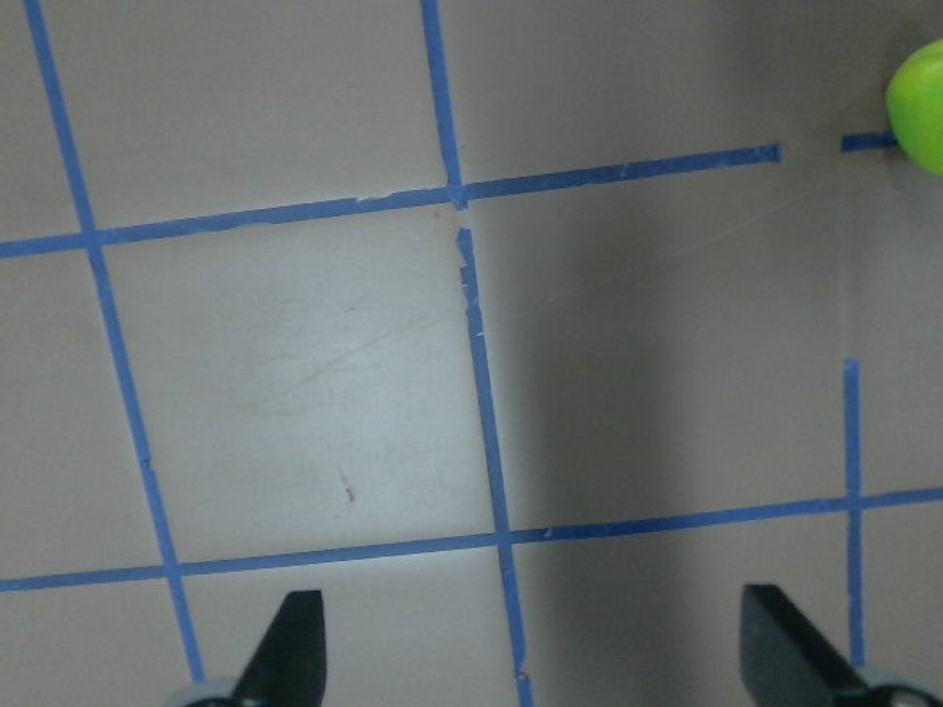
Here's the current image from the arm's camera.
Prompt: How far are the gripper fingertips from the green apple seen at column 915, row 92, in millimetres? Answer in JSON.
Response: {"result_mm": 364}

